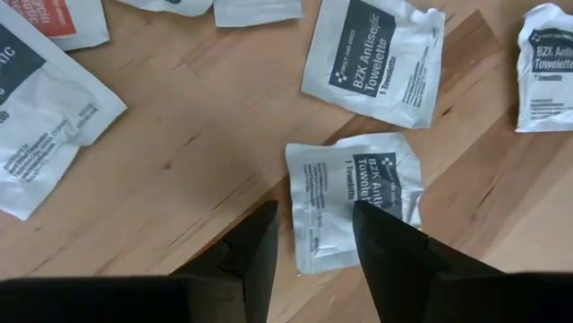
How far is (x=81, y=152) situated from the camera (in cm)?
9.8

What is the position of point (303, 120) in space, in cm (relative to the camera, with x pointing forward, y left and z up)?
(11.2, -0.5, 1.6)

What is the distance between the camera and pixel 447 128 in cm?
12.3

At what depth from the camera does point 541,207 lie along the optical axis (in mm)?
135

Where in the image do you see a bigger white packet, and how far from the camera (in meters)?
(40, 126), 0.094 meters

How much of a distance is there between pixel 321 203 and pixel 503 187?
0.09m

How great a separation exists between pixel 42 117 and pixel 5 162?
2.0cm

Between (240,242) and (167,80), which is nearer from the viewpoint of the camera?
(240,242)

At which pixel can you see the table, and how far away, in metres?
[179, 152], 0.104 metres

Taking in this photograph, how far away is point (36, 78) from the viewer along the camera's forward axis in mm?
93

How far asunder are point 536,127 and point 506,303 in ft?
0.42

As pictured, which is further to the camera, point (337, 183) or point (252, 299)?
point (337, 183)

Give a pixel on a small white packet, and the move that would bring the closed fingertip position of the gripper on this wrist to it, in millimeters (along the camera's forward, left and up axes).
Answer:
(354,193), offset (6, -15, 6)

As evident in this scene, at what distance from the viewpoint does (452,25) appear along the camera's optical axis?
0.398 ft

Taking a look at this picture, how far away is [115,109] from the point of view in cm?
9.8

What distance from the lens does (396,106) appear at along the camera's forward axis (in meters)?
0.12

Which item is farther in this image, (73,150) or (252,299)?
(73,150)

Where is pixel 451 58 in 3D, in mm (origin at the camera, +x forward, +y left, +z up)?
(122, -69, 44)

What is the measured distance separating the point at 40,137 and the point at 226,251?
79 millimetres

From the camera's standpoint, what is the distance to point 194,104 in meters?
0.10
